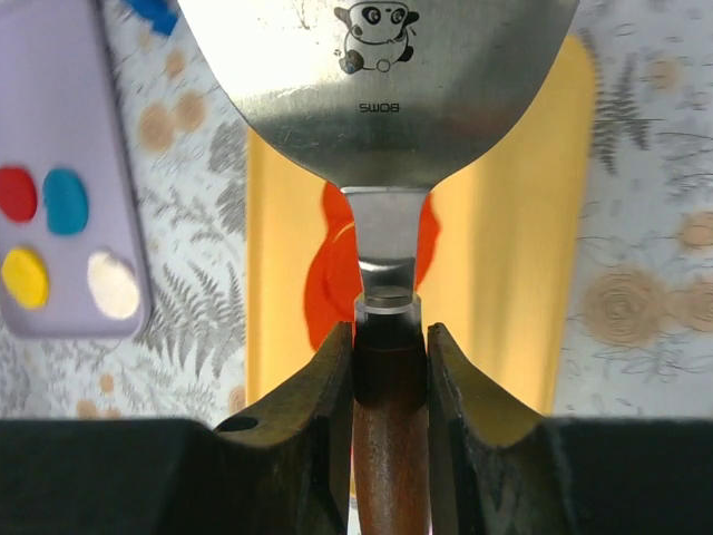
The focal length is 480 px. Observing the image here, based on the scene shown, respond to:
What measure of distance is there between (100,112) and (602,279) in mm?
410

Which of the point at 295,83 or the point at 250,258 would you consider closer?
the point at 295,83

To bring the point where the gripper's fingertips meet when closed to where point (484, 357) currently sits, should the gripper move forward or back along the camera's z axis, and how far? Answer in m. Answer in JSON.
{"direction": "forward", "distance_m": 0.143}

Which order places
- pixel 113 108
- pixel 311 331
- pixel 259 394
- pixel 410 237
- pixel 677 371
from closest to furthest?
pixel 410 237 → pixel 677 371 → pixel 311 331 → pixel 259 394 → pixel 113 108

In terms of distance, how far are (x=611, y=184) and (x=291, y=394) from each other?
8.91 inches

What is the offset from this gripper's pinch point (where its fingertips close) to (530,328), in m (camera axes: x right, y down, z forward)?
(0.092, 0.016, 0.127)

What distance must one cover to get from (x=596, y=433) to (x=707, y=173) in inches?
10.09

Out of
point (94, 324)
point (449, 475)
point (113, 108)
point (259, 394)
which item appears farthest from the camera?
point (94, 324)

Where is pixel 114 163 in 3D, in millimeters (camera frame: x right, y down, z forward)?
(-204, -88, 423)

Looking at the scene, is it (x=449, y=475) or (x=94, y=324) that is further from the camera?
(x=94, y=324)

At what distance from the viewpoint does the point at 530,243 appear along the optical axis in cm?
26.9

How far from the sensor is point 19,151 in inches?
19.13

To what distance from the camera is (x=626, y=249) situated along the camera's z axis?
248 mm

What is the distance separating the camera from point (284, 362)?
1.205 feet

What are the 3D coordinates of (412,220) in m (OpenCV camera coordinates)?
(0.016, -0.013, 0.133)

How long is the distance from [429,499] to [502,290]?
0.163 metres

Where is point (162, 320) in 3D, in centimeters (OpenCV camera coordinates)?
(-16.8, 4.6, 43.1)

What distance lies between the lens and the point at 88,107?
1.403 ft

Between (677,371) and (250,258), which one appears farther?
(250,258)

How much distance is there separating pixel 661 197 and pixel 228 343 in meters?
0.321

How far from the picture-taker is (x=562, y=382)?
27.4 centimetres

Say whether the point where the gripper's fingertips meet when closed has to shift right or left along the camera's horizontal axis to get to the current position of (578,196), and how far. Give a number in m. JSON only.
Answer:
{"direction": "right", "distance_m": 0.110}

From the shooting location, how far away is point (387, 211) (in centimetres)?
13.2

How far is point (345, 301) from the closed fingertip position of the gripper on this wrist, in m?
0.182

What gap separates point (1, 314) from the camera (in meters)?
0.539

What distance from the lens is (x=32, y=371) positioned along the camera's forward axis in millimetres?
542

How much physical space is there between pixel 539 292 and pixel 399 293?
0.535ft
